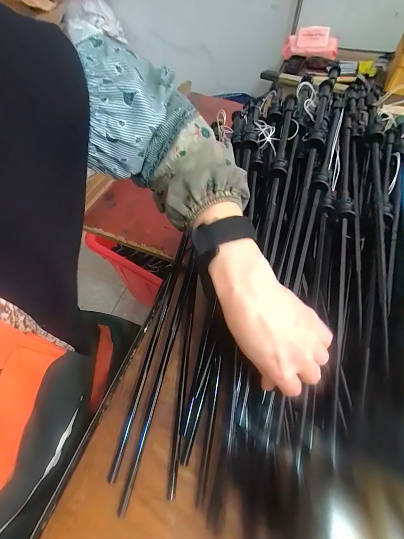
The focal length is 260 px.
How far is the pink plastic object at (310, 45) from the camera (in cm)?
89.8
